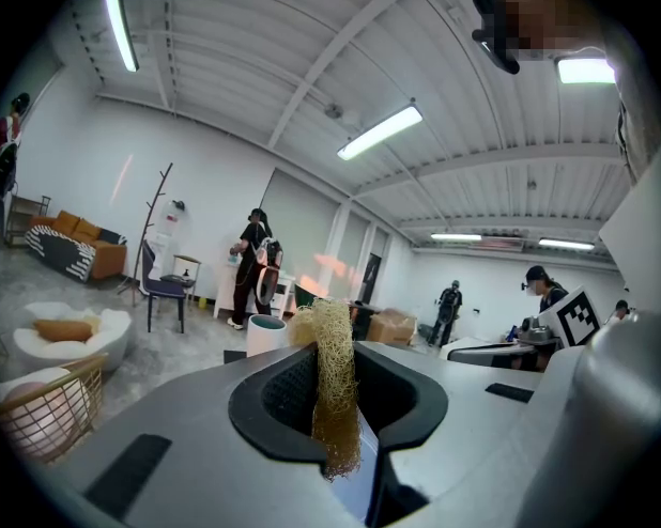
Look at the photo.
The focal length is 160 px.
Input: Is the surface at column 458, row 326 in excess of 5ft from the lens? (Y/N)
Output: Y
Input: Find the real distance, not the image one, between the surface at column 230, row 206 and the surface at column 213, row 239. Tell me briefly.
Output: Best guess: 1.9ft.
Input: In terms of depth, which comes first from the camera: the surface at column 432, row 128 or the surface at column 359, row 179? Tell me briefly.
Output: The closer one is the surface at column 432, row 128.
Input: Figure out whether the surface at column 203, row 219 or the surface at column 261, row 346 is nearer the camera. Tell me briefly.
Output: The surface at column 261, row 346 is the nearer one.
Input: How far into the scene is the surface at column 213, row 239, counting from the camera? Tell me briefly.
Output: I'd estimate 7.0ft.
